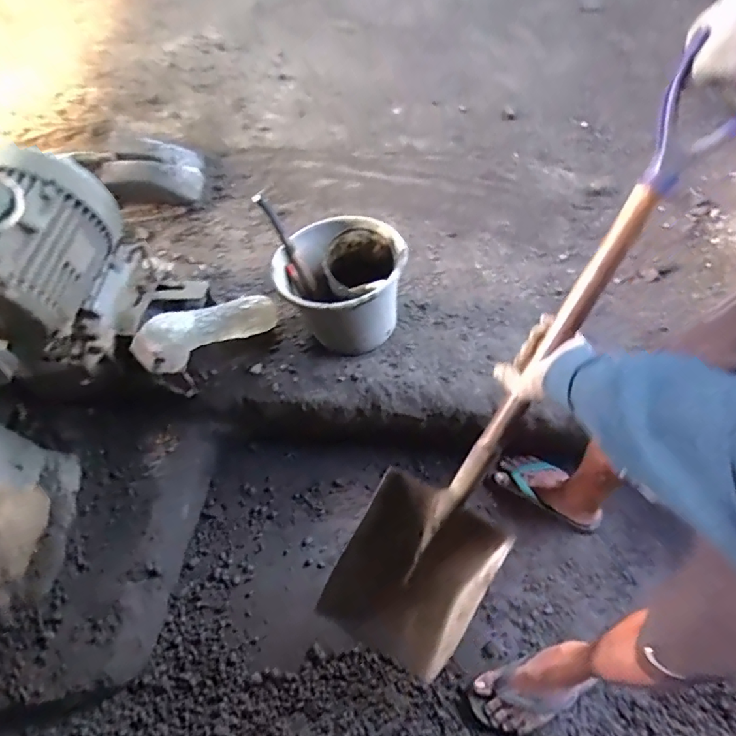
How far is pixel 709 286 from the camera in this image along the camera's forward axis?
1.118m

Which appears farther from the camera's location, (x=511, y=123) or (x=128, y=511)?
(x=511, y=123)

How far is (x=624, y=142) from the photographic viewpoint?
4.710ft

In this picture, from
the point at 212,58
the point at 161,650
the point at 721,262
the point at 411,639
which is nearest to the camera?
the point at 411,639

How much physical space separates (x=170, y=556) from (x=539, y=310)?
946 millimetres

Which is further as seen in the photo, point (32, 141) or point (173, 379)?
point (32, 141)

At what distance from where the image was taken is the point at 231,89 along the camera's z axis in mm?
1633

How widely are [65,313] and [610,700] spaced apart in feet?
3.876

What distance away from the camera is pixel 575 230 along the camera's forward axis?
1.301 meters

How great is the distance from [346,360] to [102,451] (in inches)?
20.73

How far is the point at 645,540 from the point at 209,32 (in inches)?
78.90

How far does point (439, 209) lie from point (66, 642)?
1219mm

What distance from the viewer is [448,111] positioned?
5.057 feet

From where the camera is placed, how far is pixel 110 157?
1409mm

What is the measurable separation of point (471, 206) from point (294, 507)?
35.15 inches

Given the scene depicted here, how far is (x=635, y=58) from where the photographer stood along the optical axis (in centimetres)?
167.9

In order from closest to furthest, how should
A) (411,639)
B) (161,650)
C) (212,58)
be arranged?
(411,639) → (161,650) → (212,58)

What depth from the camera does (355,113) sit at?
158.3cm

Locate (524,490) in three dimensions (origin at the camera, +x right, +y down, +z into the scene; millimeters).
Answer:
(352, 274, 1110)

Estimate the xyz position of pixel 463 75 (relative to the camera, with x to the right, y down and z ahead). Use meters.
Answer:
(0.312, -0.944, 1.632)

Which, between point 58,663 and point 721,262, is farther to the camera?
point 721,262

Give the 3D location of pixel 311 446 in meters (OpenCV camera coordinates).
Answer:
(-0.126, 0.180, 1.180)

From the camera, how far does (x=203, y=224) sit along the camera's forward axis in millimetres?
1410
